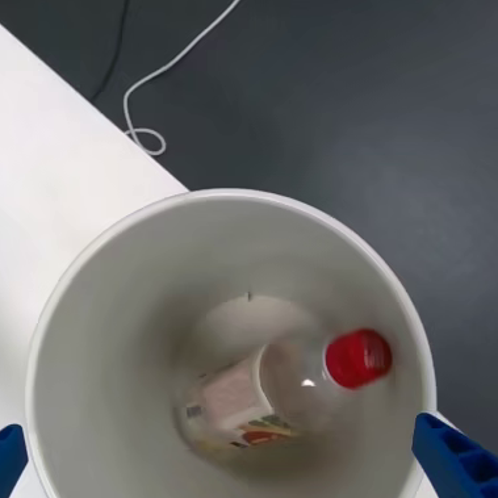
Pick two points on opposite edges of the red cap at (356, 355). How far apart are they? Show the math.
Real size ≈ 2.8 cm
Edges: (346, 334), (370, 381)
Apparent size = sqrt((370 - 346)^2 + (381 - 334)^2) = 53 px
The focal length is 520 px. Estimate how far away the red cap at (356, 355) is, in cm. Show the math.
Distance from the camera = focal length * real size / apparent size = 520 * 2.8 / 53 = 27.5 cm
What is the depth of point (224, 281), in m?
0.429
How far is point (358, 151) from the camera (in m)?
1.264
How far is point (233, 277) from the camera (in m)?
0.426
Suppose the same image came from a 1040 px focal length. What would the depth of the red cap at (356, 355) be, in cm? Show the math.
Distance from the camera = focal length * real size / apparent size = 1040 * 2.8 / 53 = 54.9 cm
